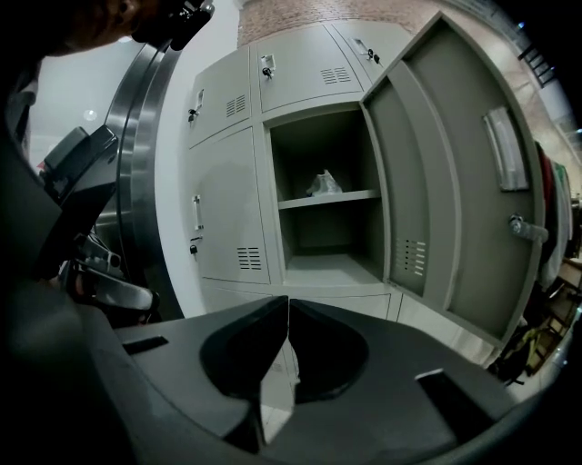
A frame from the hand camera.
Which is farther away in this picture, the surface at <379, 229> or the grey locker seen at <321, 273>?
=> The grey locker seen at <321, 273> is farther.
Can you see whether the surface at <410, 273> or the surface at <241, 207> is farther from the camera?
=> The surface at <241, 207> is more distant.
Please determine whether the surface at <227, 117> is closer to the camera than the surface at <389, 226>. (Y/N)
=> N
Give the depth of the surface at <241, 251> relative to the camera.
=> The depth is 356 mm.
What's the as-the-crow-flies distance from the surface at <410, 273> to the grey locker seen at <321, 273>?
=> I get 225 mm.
